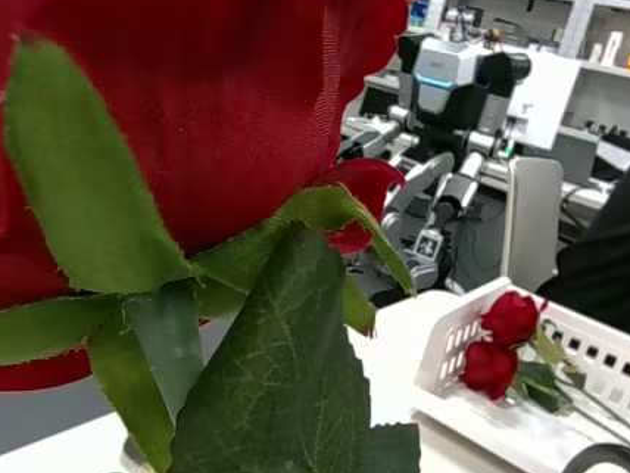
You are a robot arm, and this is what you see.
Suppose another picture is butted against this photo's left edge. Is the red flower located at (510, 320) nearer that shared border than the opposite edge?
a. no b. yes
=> a
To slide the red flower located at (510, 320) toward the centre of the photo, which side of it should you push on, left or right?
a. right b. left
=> a
